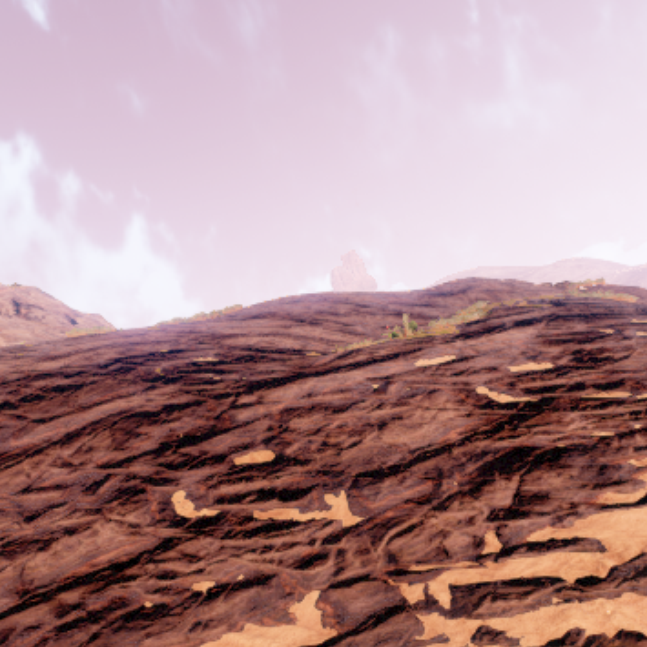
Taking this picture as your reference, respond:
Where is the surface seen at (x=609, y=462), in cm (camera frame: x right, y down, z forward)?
(184, 92, 375)

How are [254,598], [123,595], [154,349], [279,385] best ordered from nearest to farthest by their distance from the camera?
[254,598]
[123,595]
[279,385]
[154,349]

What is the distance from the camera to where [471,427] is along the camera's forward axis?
4928 mm

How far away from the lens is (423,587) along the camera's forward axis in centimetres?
275

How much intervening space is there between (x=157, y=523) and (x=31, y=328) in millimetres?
27494

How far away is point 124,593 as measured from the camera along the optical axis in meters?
3.49

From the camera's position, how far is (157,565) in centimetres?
375

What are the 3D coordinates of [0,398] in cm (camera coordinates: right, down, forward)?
(-458, 110, 807)

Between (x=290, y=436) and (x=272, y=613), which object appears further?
(x=290, y=436)

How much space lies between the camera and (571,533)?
2.98m

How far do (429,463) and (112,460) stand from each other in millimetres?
3270

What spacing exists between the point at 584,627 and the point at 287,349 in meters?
7.73

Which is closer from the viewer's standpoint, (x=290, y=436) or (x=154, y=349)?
(x=290, y=436)

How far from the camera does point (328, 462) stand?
4858 millimetres

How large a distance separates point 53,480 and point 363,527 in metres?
3.53

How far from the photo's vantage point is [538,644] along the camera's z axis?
2.16 metres

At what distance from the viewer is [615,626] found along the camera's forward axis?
2139 mm

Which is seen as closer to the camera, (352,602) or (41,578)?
(352,602)

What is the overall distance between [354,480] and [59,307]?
3371cm

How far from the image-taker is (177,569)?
12.0 ft

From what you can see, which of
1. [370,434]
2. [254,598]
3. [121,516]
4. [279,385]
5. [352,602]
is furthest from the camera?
[279,385]

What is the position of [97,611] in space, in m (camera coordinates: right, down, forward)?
(-1.38, 1.76, 3.35)

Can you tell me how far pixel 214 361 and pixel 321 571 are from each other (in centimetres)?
569
